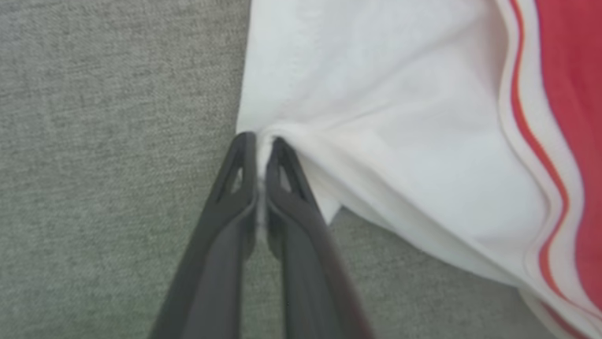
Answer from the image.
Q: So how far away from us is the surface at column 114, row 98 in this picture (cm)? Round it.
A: Approx. 10 cm.
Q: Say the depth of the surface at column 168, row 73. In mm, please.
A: Approx. 106 mm.
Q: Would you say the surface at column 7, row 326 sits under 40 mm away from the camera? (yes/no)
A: No.
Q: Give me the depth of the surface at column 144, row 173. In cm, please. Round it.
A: Approx. 11 cm.
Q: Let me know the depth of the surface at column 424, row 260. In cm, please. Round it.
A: Approx. 13 cm.
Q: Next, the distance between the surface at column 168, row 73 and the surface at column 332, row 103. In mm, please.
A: Approx. 48 mm.
